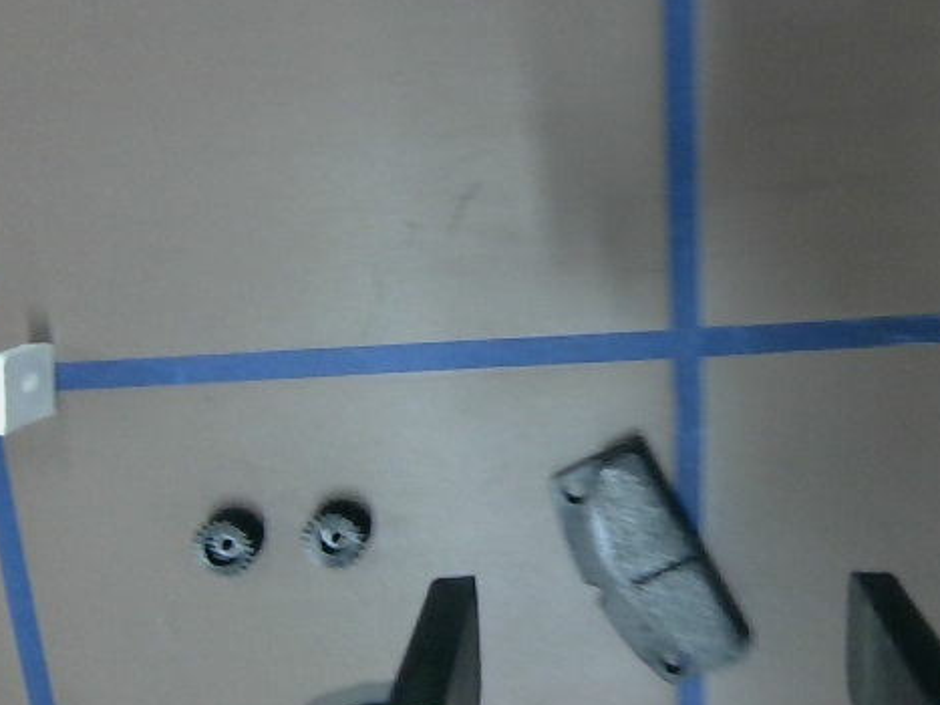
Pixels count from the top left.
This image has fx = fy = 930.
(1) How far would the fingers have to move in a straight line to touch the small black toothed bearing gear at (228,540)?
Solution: about 21.6cm
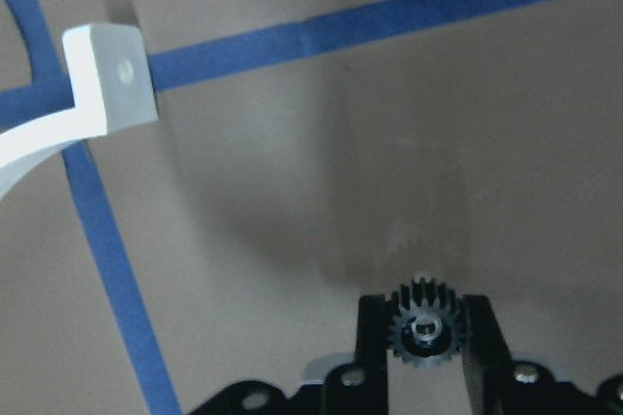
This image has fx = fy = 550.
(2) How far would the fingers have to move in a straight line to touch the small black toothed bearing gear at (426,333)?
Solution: about 1.4cm
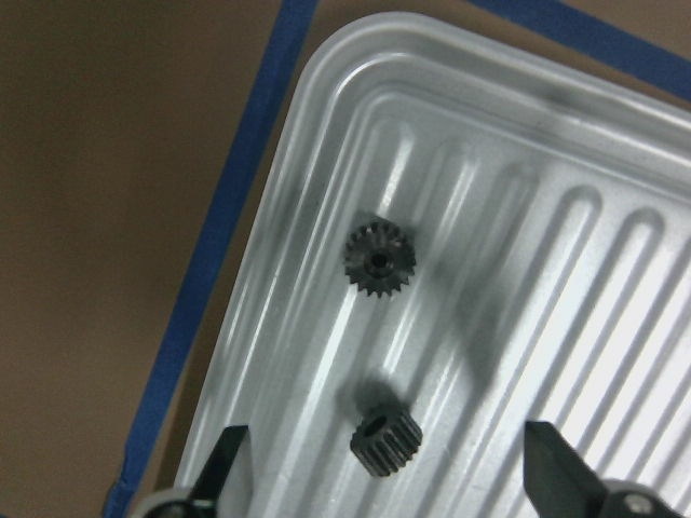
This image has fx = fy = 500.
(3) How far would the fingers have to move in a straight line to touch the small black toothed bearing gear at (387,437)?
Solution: about 0.5cm
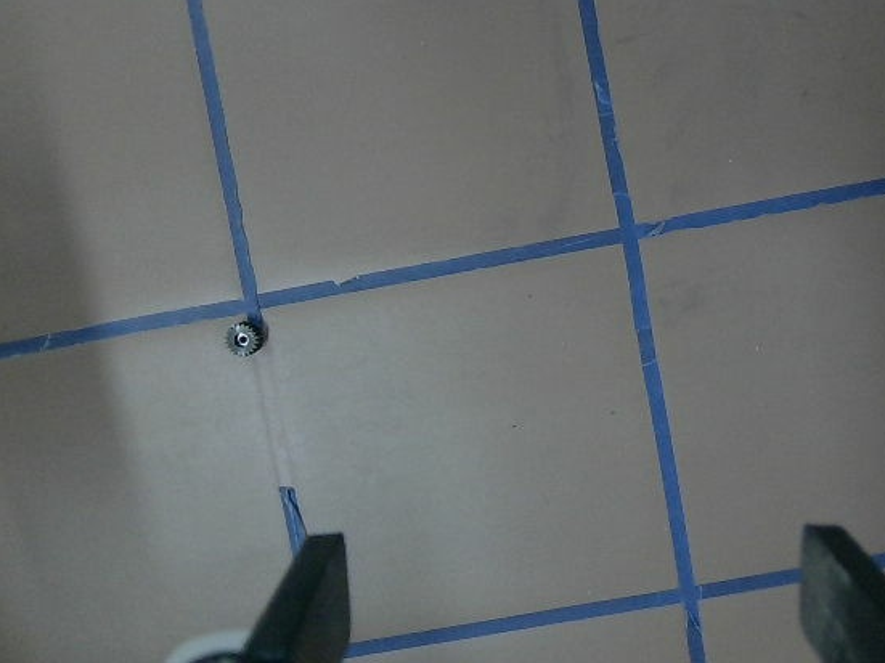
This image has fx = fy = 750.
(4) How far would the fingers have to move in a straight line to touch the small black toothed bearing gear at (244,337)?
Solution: about 37.0cm
